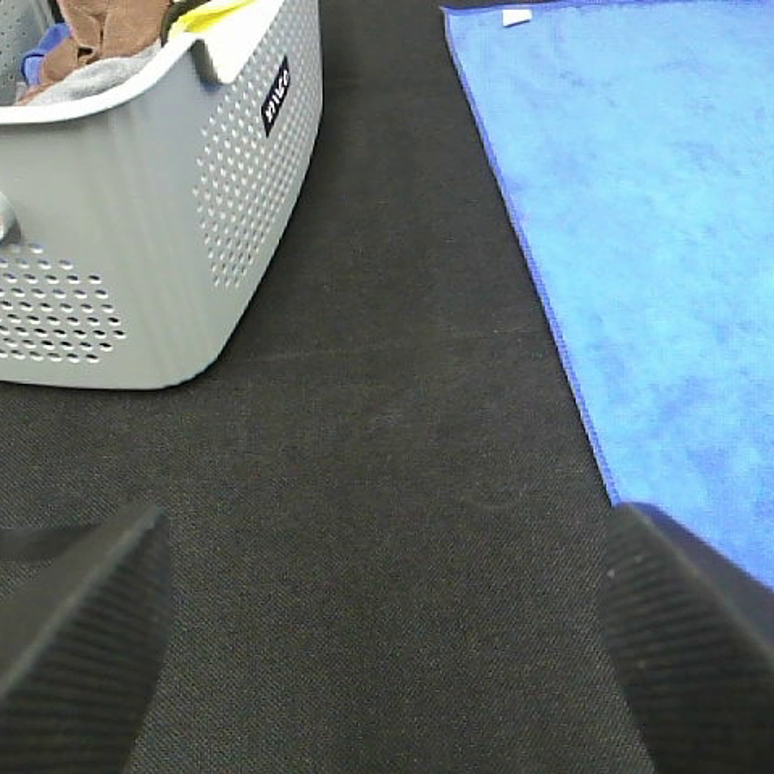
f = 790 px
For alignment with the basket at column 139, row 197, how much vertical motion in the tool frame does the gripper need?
0.5 inches up
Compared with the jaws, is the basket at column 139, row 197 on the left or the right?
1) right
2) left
2) left
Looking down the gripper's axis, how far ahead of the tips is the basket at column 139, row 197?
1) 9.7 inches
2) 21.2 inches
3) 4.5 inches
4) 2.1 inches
1) 9.7 inches
